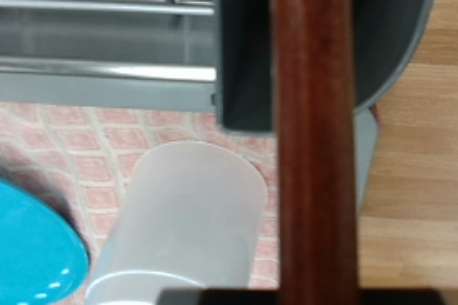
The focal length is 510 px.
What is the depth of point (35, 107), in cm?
23.3
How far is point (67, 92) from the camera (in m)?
0.199
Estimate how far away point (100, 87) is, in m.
0.196
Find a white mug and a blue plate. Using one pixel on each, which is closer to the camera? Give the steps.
White mug: at (180, 234), depth ~ 21.0 cm
Blue plate: at (34, 250), depth ~ 31.6 cm
Depths: 21.0 < 31.6
Closer to the camera: white mug
